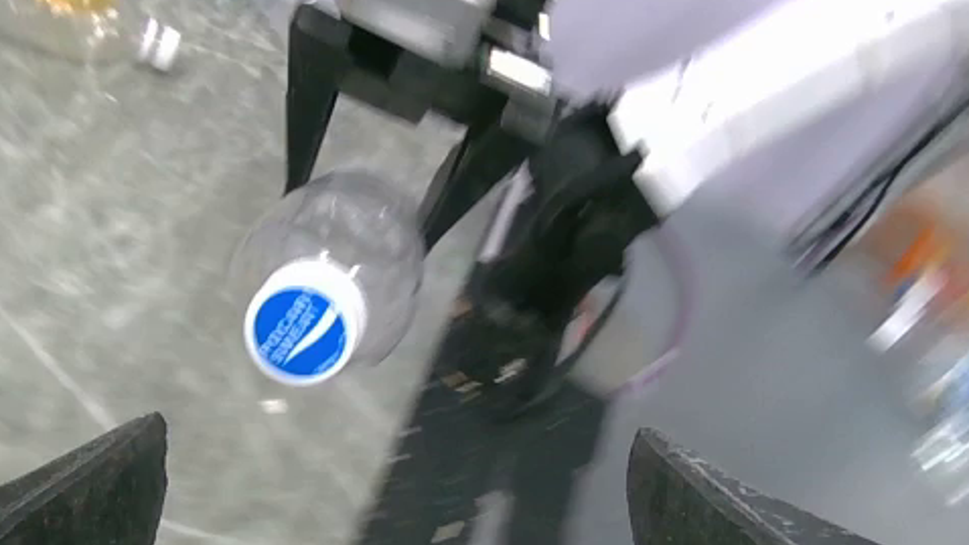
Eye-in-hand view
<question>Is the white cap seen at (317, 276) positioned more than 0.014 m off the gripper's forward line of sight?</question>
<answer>Yes.</answer>
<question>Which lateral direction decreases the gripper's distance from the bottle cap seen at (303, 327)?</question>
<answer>left</answer>
